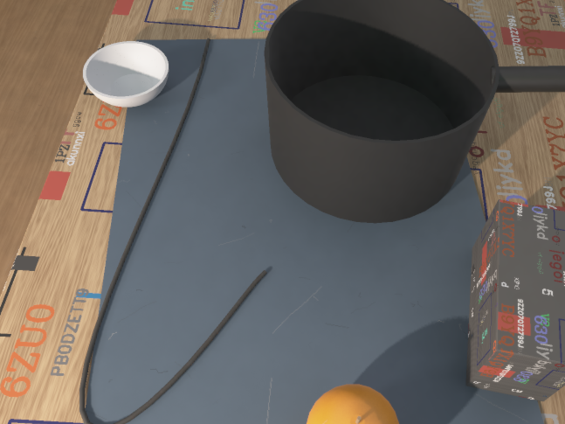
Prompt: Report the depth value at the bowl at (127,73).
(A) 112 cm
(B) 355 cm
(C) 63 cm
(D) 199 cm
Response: C

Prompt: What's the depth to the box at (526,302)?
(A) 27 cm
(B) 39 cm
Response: B

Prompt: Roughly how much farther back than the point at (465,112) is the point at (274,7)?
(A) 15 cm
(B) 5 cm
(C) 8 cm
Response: A

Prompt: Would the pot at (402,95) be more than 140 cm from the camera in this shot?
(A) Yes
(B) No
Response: B

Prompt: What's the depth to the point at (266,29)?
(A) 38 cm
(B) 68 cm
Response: B

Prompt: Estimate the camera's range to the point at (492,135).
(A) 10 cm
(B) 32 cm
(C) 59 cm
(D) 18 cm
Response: C

